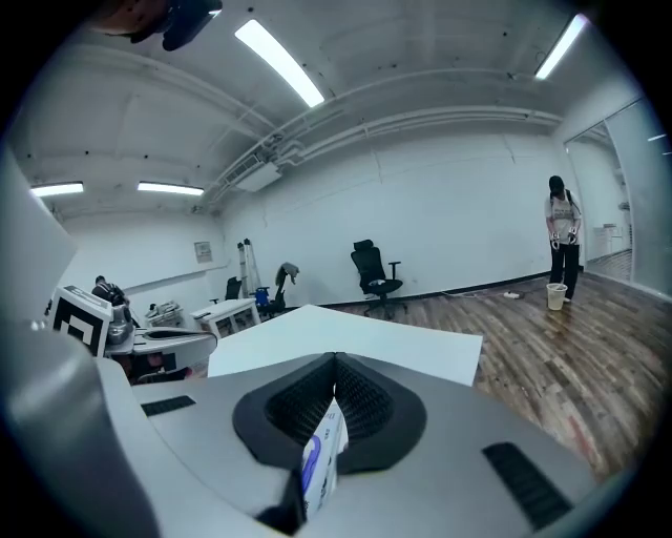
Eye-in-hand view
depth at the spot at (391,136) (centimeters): 214
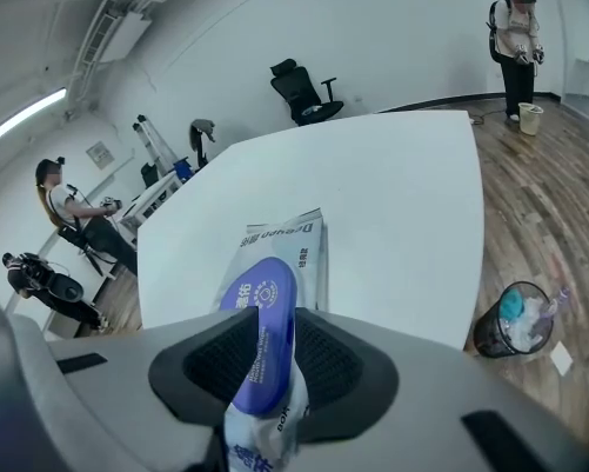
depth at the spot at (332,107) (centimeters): 174
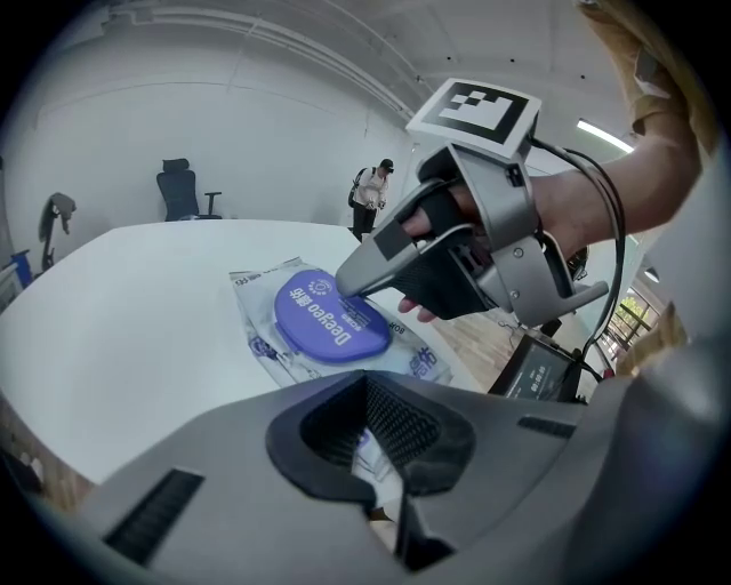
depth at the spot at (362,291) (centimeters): 13
